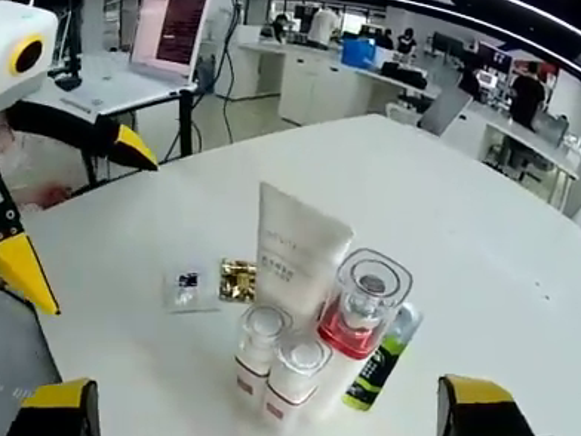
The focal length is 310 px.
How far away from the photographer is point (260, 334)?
6.69 inches

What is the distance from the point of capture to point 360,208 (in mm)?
533

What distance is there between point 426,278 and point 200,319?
0.999 feet

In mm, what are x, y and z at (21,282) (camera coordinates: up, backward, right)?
(-29, -110, -132)

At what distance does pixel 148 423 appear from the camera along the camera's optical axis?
0.668 ft

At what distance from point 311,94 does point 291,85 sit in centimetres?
26.3

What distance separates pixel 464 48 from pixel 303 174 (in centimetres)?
511.6

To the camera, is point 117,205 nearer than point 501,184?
Yes

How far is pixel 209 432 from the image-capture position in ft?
0.689

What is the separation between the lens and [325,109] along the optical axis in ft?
8.781

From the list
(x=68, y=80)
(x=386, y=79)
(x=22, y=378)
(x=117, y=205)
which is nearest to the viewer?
(x=22, y=378)

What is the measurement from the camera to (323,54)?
2954mm

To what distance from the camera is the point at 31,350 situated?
0.220 meters

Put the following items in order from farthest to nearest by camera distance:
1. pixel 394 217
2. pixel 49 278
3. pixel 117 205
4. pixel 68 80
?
pixel 68 80 > pixel 394 217 > pixel 117 205 > pixel 49 278

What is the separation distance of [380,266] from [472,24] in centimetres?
583.2

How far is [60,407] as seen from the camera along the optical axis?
63 mm

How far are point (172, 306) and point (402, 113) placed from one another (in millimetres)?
2446

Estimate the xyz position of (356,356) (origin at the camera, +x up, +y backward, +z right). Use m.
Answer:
(-0.078, -0.165, 0.039)

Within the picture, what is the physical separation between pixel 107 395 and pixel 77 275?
17.3 cm

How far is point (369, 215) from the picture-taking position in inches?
20.45

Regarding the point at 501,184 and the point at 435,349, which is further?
the point at 501,184

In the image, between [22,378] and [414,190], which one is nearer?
[22,378]

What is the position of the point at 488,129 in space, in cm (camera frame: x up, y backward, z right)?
(69.8, -198.7, 151.0)
